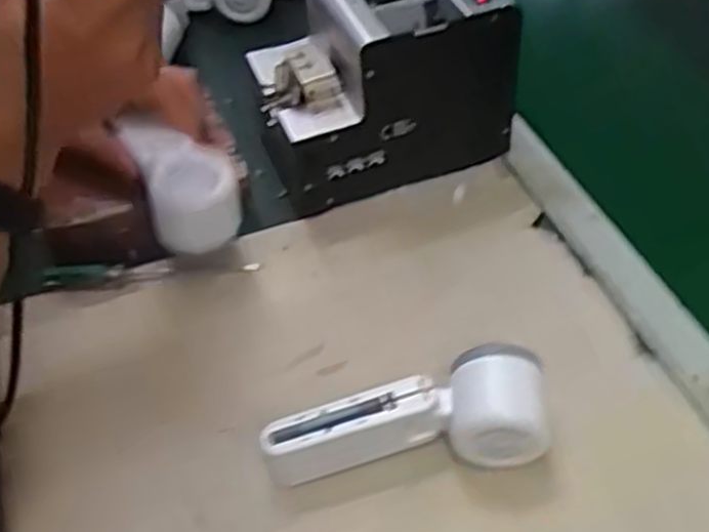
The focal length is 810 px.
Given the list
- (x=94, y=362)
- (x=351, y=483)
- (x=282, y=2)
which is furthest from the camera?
(x=282, y=2)

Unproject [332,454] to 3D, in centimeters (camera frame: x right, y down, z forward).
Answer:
(-1.2, 11.2, 49.4)

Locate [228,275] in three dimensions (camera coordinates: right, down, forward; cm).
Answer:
(-8.9, 0.6, 59.6)

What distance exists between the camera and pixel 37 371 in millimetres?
538

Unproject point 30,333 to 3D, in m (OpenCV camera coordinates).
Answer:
(-0.213, 0.044, 0.562)

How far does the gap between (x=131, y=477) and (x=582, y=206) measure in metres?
0.376

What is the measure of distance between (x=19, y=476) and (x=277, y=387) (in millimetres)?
153

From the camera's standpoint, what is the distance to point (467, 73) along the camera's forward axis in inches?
22.93

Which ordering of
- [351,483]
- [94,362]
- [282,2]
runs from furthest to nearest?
1. [282,2]
2. [94,362]
3. [351,483]

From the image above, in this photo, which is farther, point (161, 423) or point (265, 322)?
point (265, 322)

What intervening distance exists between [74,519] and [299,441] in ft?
0.428

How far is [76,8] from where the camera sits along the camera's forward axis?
395 millimetres

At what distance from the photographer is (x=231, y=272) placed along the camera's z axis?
599mm

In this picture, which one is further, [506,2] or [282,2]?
[282,2]

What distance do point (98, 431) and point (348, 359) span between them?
0.159m

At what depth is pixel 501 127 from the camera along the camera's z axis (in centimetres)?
63.7

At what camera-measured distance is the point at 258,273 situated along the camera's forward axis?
23.52 inches

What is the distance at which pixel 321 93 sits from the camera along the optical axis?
1.947 ft

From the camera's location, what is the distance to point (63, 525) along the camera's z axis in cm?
47.0

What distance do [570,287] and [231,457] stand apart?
0.841 ft

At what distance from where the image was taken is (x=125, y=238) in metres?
0.601

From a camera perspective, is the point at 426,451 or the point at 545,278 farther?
the point at 545,278

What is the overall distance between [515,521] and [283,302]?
217 millimetres
